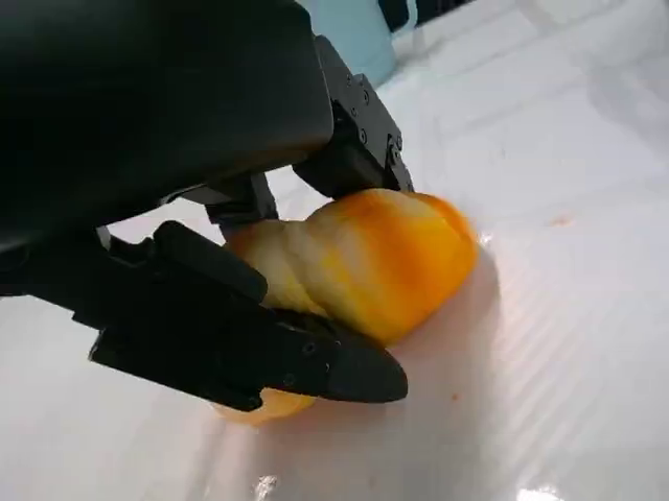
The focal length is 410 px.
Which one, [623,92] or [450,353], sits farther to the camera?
[623,92]

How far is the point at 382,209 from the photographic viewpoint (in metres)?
0.12

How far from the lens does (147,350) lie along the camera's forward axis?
0.265 feet

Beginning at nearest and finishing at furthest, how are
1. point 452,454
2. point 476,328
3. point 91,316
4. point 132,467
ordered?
point 91,316 → point 452,454 → point 476,328 → point 132,467

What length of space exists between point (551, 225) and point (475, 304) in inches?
1.63

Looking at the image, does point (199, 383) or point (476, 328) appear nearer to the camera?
point (199, 383)

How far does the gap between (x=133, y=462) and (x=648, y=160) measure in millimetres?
230

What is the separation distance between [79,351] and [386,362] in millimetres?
234

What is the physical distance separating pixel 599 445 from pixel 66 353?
0.981ft

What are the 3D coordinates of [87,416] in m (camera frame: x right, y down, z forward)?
(-0.127, 0.084, 0.205)

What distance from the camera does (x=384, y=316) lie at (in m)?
0.12

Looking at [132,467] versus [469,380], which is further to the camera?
[132,467]

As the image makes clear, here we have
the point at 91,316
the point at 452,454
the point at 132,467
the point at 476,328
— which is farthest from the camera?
the point at 132,467

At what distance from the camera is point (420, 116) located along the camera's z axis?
10.36 inches

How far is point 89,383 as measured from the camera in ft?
0.75

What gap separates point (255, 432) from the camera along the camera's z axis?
0.15 metres

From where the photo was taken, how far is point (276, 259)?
4.53 inches

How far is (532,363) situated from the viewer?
0.12 metres

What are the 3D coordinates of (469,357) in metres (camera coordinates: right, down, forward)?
(0.040, 0.033, 0.127)

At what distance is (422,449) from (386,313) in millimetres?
39

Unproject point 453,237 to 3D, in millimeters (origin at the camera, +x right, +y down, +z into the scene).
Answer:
(36, -5, 131)

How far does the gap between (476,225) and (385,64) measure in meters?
0.24

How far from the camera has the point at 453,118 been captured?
0.24 m
